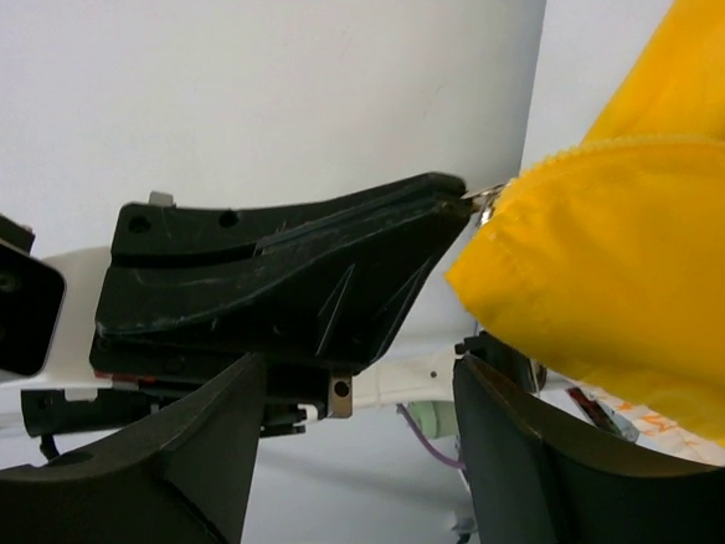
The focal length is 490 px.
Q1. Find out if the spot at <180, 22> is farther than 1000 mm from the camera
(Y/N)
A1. N

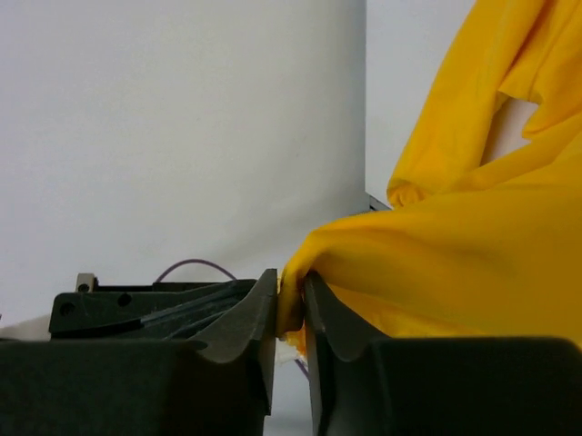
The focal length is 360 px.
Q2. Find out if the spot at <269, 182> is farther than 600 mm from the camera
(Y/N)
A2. Y

